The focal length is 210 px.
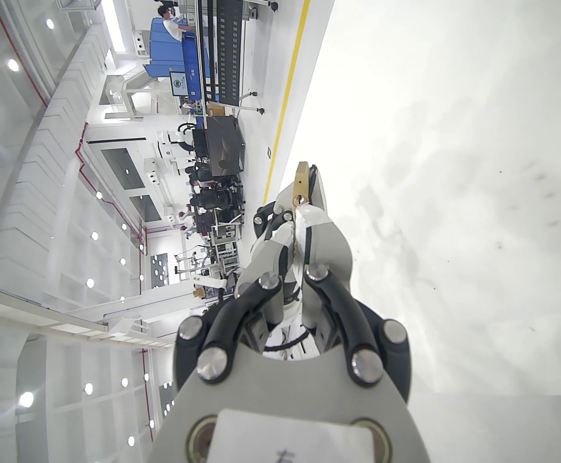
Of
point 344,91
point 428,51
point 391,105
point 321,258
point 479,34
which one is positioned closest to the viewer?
point 321,258

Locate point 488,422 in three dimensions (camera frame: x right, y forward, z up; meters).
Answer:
(0.266, 0.232, -0.260)

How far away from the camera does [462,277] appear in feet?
0.796

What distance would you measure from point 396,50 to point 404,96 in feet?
0.201

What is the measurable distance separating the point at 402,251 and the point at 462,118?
18.8 cm

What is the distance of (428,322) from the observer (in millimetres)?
297

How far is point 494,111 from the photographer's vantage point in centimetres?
18.6

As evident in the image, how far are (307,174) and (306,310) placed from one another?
0.358ft

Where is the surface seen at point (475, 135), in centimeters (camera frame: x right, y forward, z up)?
(19.9, 20.6, 8.8)

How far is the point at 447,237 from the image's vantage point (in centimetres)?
25.1

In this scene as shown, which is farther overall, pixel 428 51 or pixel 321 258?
pixel 428 51

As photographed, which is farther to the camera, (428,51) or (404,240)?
(404,240)

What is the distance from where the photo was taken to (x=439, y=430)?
0.304 meters

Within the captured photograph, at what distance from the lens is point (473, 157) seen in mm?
212

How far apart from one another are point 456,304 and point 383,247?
0.410ft

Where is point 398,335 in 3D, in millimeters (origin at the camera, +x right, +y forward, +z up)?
(38, 67, -37)

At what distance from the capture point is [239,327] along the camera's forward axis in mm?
71

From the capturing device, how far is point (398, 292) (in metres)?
0.338

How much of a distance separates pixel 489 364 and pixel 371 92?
1.293 feet

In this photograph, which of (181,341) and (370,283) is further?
(370,283)

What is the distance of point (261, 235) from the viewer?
213 millimetres

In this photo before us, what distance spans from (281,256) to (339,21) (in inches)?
17.22

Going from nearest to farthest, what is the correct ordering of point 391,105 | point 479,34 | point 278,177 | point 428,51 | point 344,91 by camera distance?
point 479,34 → point 428,51 → point 391,105 → point 344,91 → point 278,177
